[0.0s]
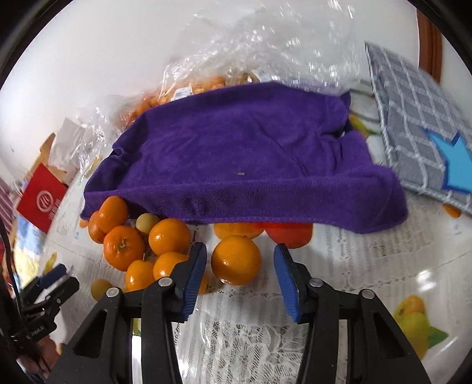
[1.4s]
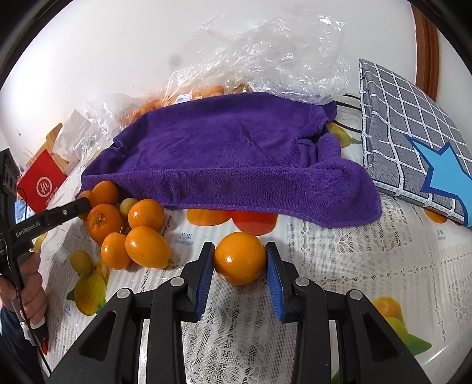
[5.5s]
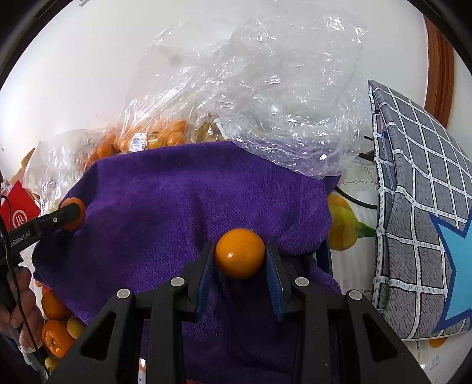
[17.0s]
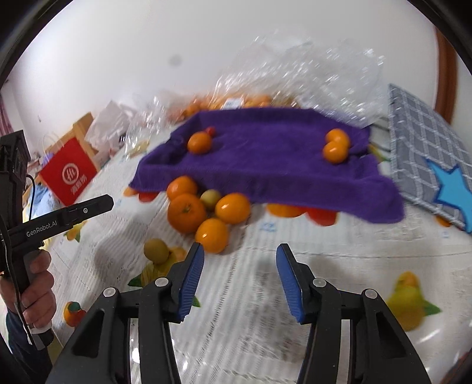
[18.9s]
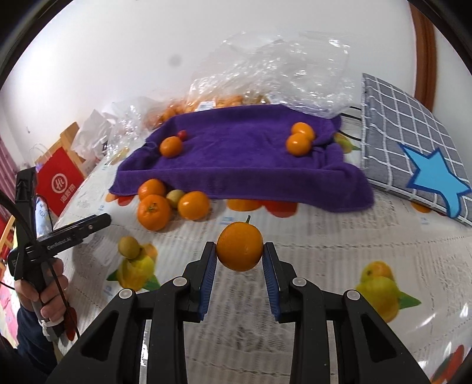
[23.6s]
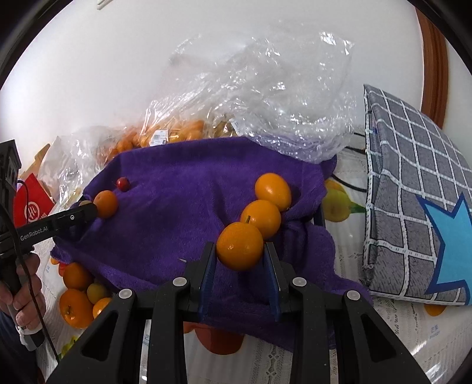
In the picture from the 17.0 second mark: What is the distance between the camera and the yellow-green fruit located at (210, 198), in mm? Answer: 204 millimetres
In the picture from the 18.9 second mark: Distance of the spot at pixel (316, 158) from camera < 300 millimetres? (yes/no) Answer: Yes
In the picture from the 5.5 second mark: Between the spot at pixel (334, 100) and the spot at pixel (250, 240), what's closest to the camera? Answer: The spot at pixel (250, 240)
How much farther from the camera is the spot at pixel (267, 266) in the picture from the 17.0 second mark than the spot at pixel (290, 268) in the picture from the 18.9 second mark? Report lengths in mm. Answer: 72 millimetres
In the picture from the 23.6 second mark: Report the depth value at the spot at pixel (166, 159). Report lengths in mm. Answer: 269 millimetres
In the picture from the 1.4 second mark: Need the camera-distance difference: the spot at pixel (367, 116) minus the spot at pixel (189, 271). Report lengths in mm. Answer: 101 millimetres
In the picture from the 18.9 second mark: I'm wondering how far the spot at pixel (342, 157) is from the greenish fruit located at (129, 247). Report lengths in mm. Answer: 267 millimetres
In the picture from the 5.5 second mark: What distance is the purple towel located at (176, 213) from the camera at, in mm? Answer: 175 millimetres
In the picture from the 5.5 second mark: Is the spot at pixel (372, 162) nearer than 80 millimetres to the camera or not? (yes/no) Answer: No
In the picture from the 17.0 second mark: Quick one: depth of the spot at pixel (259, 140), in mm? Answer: 299 millimetres
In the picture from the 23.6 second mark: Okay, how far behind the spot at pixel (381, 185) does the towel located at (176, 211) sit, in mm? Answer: 56 millimetres
